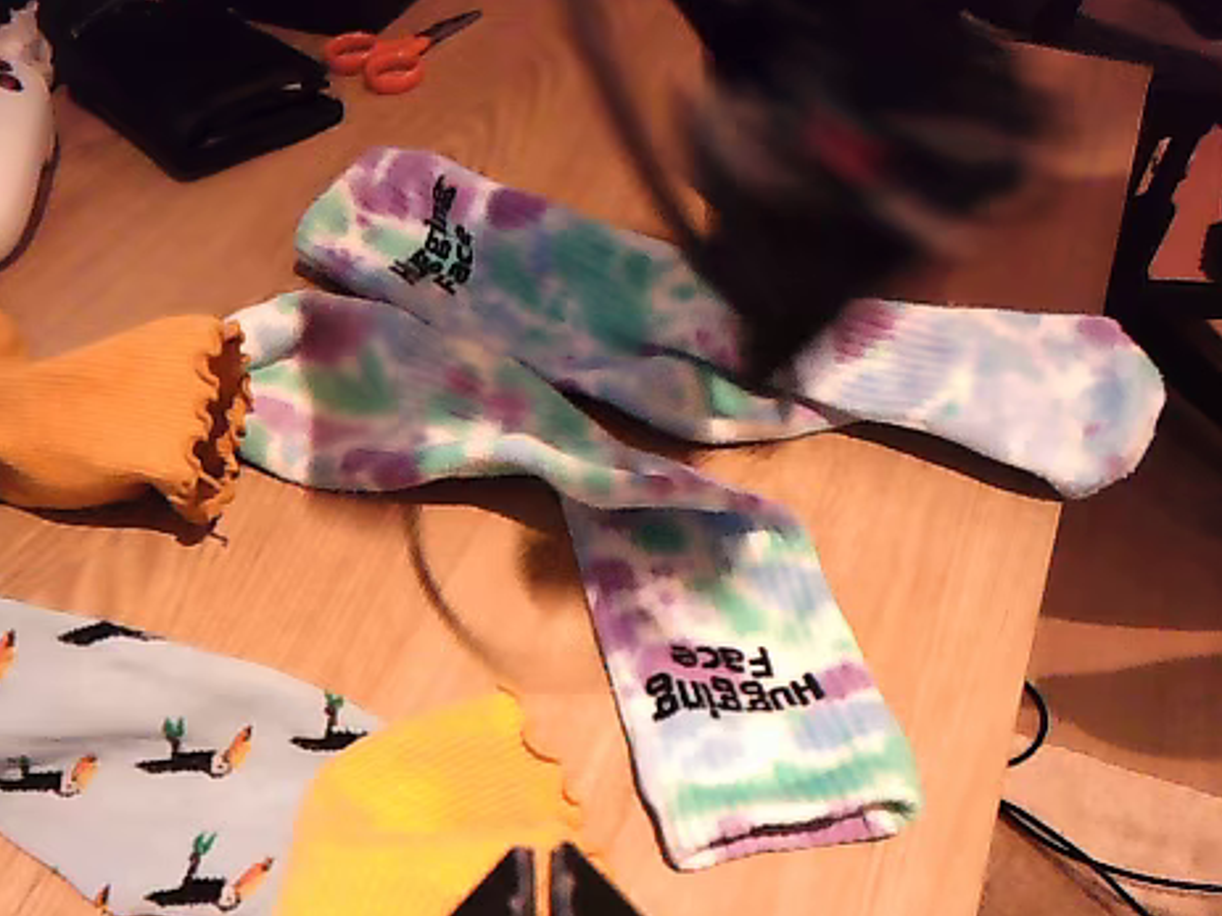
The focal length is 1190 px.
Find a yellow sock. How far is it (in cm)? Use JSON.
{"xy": [75, 436], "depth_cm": 35.7}
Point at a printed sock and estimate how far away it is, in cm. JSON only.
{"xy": [584, 299], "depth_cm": 43.9}
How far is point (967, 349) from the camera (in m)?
0.409
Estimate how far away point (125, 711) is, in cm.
30.7
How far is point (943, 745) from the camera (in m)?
0.345
